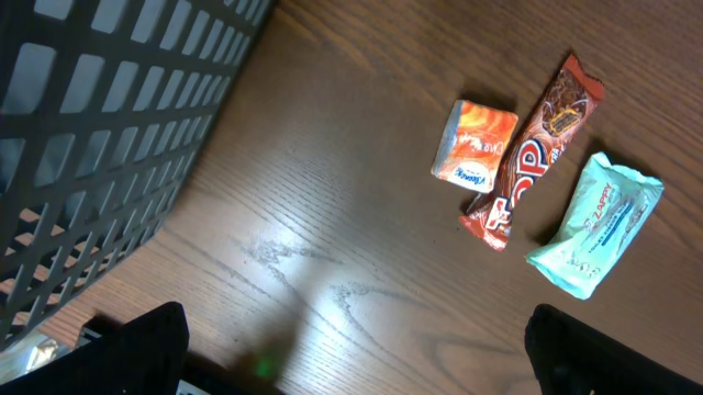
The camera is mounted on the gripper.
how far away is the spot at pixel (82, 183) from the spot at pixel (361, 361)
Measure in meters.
0.330 meters
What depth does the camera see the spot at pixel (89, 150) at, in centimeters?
17.6 centimeters
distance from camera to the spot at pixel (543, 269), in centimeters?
33.4 centimeters
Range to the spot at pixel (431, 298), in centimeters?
38.2 centimeters
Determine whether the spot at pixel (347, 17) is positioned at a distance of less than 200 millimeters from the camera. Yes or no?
no
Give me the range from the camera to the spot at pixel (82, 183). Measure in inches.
7.2 inches
